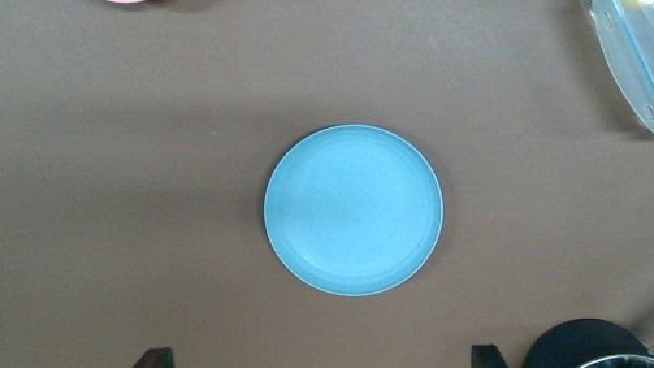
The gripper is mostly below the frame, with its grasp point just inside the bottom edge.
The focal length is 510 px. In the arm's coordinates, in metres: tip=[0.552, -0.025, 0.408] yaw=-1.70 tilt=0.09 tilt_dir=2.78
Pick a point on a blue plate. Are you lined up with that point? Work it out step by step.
Blue plate: pixel (353, 208)
Going straight down, the gripper lands at: (352, 148)
Error right in the image: about 0.000 m
Error up in the image: about -0.070 m
Image right, in the arm's axes = (cos(yaw), sin(yaw)) = (cos(-1.70), sin(-1.70)) = (-0.129, -0.992)
Image up, in the arm's axes = (-sin(yaw), cos(yaw)) = (0.992, -0.129)
Move = error right * image right + error up * image up = 0.000 * (-0.129, -0.992) + (-0.070) * (0.992, -0.129) = (-0.069, 0.009) m
New position = tip + move = (0.552, -0.025) + (-0.069, 0.009) = (0.483, -0.016) m
Distance to move = sqrt((-0.069)^2 + 0.009^2) = 0.070 m
Lined up (within 0.02 m)? 0.070 >= 0.02, so no
